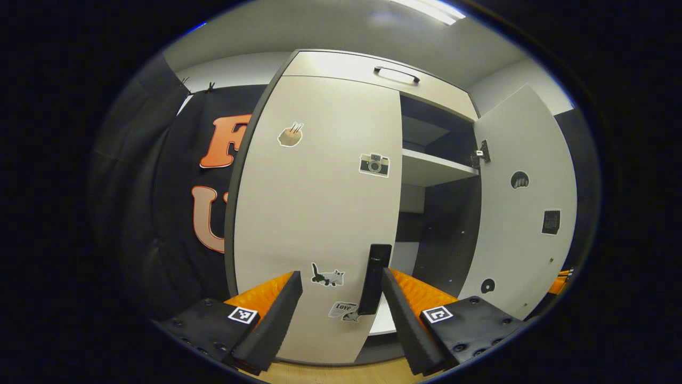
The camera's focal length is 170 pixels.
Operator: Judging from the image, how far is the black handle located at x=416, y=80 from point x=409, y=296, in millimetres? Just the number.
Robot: 476
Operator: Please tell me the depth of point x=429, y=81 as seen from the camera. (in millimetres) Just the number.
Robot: 319
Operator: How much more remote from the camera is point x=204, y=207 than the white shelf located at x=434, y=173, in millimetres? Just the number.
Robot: 187
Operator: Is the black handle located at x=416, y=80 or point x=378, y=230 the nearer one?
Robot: point x=378, y=230
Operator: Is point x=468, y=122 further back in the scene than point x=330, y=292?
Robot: Yes.
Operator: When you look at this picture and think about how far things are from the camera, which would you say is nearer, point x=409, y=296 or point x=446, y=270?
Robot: point x=409, y=296
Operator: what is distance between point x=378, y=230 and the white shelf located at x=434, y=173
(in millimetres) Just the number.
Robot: 247
